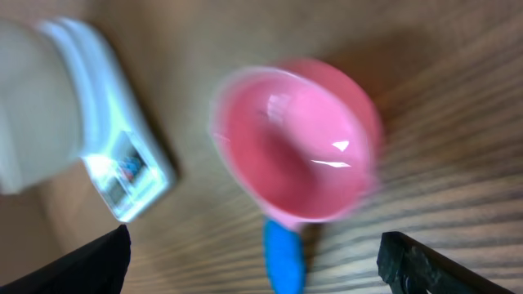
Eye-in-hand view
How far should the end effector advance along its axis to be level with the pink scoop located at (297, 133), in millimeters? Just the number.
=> 54
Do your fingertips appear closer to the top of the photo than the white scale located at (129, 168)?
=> no
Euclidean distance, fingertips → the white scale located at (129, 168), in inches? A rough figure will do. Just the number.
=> 8
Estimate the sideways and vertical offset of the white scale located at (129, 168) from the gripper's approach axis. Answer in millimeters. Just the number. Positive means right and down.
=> -130, 58
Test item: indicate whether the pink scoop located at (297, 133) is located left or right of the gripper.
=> right
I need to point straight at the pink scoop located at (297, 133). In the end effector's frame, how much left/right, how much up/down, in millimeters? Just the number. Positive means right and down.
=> 19, -21
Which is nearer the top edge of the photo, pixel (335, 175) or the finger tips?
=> pixel (335, 175)
